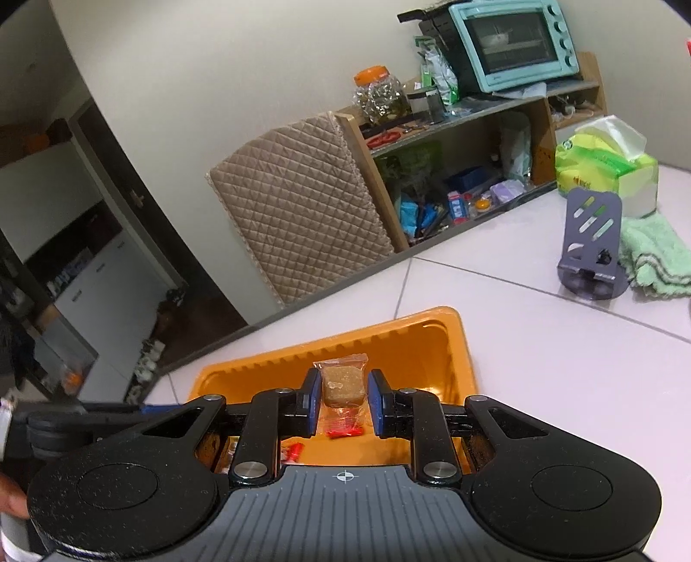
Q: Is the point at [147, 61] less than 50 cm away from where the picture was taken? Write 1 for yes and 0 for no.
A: 0
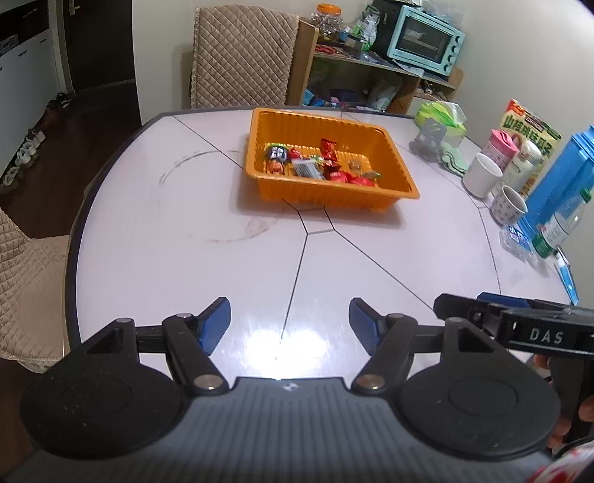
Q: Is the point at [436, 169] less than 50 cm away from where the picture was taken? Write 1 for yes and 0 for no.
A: 0
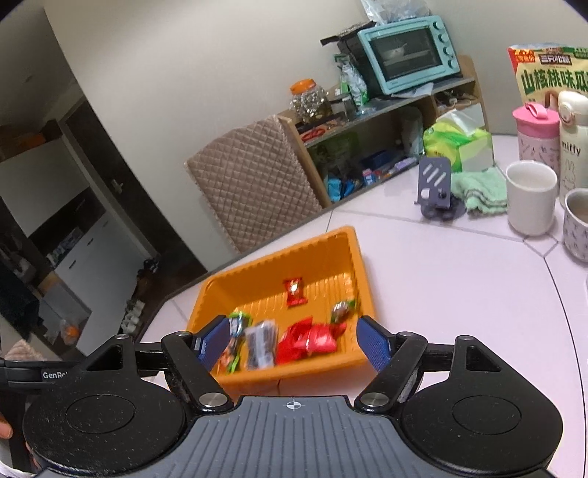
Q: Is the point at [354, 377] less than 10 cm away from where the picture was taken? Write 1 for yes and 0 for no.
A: 0
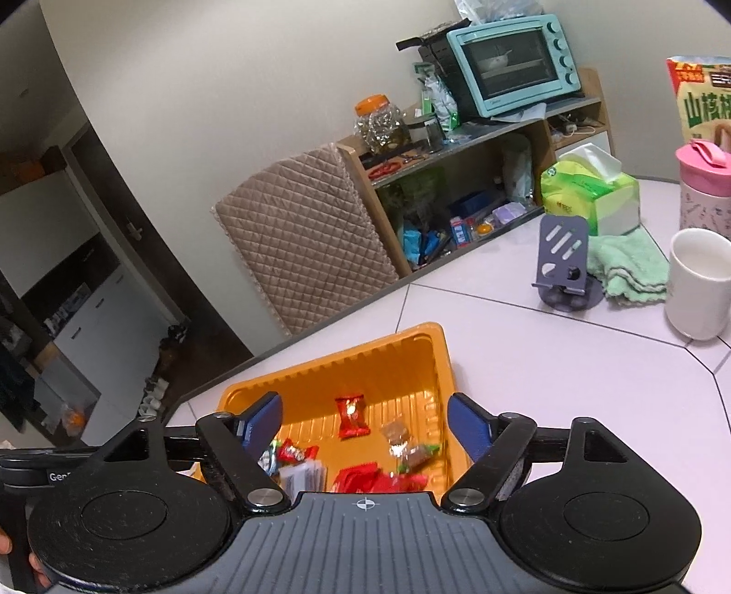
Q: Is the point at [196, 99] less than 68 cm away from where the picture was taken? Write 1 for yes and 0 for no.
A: 0
